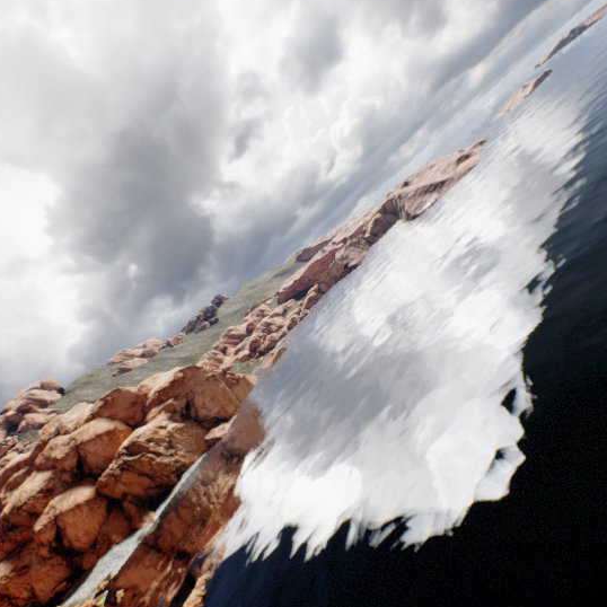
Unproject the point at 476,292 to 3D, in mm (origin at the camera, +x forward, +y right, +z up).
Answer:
(51109, 24952, 1332)

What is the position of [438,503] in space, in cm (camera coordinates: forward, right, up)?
(2736, 1076, -1606)

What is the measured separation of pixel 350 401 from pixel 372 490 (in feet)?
64.6

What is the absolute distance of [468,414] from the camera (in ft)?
108

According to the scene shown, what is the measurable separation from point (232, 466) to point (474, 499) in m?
53.5

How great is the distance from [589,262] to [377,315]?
42.2 m

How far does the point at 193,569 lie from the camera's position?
158 feet

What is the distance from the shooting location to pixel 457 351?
42.8 metres

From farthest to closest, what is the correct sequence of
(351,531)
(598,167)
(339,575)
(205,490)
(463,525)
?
(205,490)
(598,167)
(351,531)
(339,575)
(463,525)

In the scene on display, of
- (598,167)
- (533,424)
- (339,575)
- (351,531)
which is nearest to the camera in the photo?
(533,424)

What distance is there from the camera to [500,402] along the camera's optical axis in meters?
31.1

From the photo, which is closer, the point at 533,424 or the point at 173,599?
the point at 533,424

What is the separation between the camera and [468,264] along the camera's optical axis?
6152 centimetres

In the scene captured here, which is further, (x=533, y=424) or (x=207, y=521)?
(x=207, y=521)

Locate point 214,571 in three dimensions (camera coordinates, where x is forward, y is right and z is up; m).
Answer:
(43.65, -11.09, -33.78)

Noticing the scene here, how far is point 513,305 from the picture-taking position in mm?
41688

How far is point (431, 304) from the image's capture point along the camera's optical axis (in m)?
59.9

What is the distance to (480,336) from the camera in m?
41.7

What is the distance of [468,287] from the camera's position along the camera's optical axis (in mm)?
54541

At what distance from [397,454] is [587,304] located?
23100 mm

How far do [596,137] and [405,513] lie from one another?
7380 centimetres

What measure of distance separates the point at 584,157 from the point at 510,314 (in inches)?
1603

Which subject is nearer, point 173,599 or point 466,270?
point 173,599
